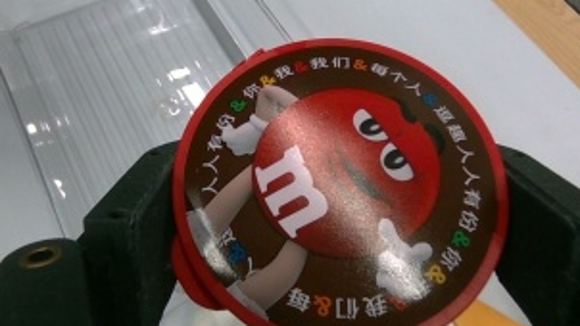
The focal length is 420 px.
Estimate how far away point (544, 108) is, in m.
0.341
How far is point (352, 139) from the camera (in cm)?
7.2
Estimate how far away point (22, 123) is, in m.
0.293
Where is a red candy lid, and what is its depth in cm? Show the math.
Location: (340, 202)
Opposite edges: (173, 196), (506, 196)
Size in pixels = 506 − 173 = 333 px
Real size ≈ 5.7 cm
Distance from the camera = focal length × real size ÷ size in pixels = 420 × 5.7 ÷ 333 = 7.2 cm
